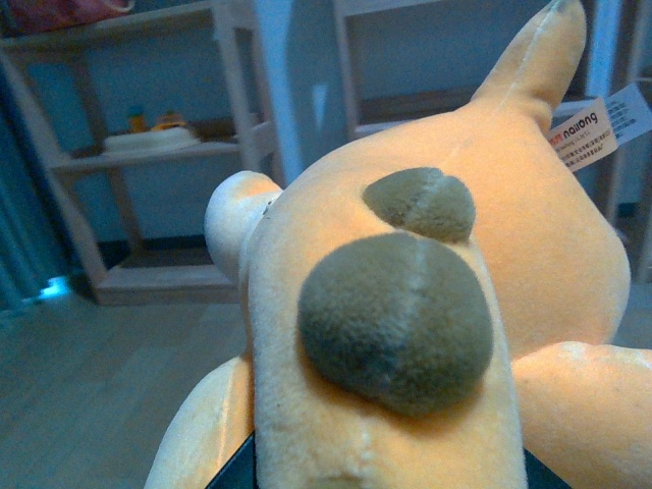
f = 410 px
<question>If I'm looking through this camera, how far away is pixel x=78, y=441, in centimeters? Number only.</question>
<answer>80.9</answer>
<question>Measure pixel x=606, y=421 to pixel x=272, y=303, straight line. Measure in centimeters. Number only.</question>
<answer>8.5</answer>
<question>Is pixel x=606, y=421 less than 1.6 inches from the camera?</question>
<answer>nope</answer>
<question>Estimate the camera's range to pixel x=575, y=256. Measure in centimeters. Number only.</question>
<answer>12.1</answer>
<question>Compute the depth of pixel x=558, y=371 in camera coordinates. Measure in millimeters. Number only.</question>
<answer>105</answer>
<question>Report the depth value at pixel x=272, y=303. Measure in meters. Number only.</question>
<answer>0.071</answer>
